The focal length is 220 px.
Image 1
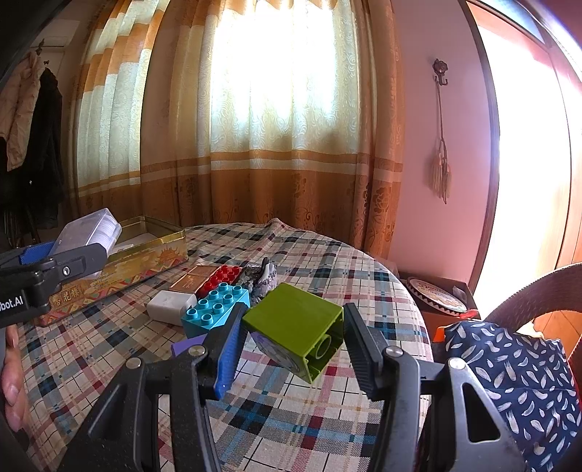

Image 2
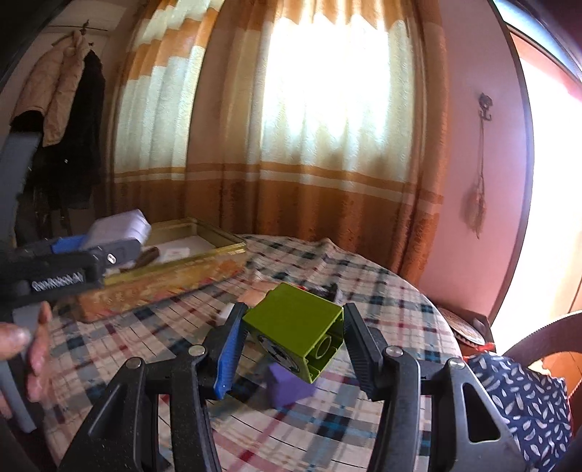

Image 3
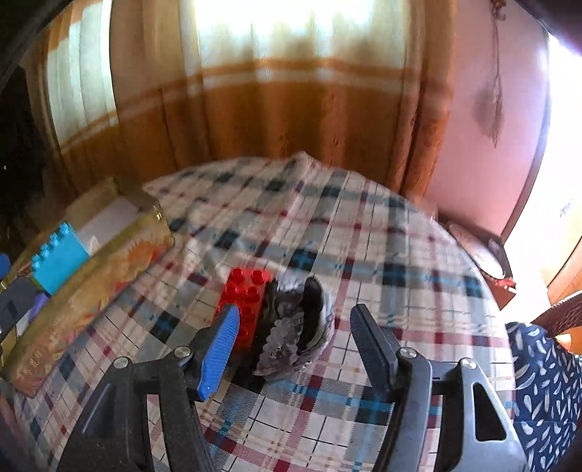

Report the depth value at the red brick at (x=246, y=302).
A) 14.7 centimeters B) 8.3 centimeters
A

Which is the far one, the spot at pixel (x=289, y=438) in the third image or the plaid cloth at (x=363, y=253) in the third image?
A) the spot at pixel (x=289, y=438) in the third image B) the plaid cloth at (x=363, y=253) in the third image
B

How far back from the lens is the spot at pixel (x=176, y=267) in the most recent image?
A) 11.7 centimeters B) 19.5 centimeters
B

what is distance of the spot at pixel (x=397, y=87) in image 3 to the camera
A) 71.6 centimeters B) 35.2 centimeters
B

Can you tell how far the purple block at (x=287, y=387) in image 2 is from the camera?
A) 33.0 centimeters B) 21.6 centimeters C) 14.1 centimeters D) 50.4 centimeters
C

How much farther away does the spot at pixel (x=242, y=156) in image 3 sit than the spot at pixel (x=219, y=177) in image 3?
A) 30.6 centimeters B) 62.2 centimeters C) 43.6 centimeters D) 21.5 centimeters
A

